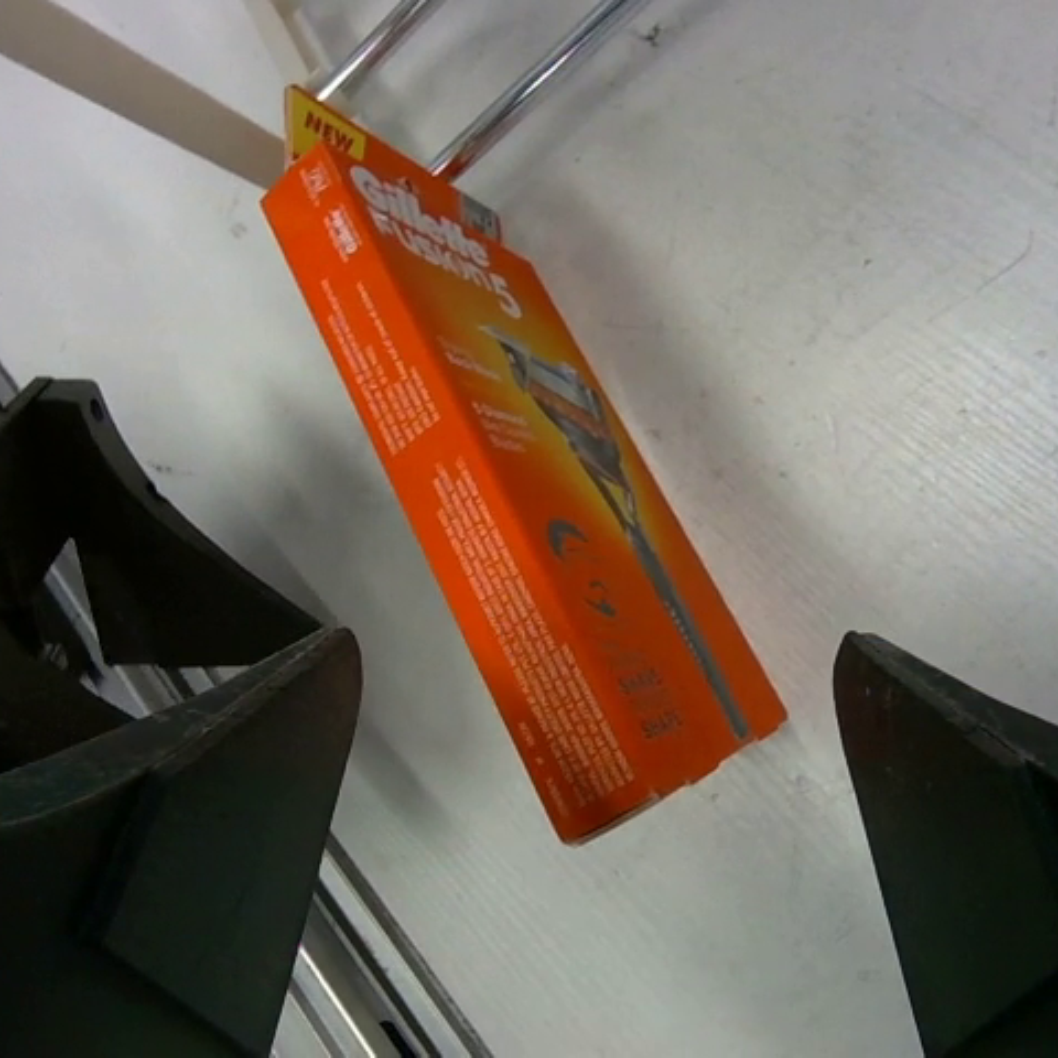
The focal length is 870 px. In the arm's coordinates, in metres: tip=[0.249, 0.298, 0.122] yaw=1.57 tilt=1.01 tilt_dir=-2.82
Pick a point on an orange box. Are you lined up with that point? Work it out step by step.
Orange box: at (624, 677)
Going straight down, the gripper lands at: (765, 614)
Offset right in the picture ≈ -0.005 m
Offset up in the picture ≈ -0.011 m
Picture right, in the arm's axes = (cos(yaw), sin(yaw)) = (cos(1.57), sin(1.57)) = (0.001, 1.000)
Picture up, in the arm's axes = (-sin(yaw), cos(yaw)) = (-1.000, 0.001)
Move = offset right × picture right + offset up × picture up = -0.005 × (0.001, 1.000) + (-0.011) × (-1.000, 0.001) = (0.011, -0.005) m
New position = tip + move = (0.249, 0.298) + (0.011, -0.005) = (0.260, 0.293) m
Length of the move = √(0.011² + (-0.005)²) = 0.012 m
Lined up (within 0.02 m)? 0.012 < 0.02, so yes
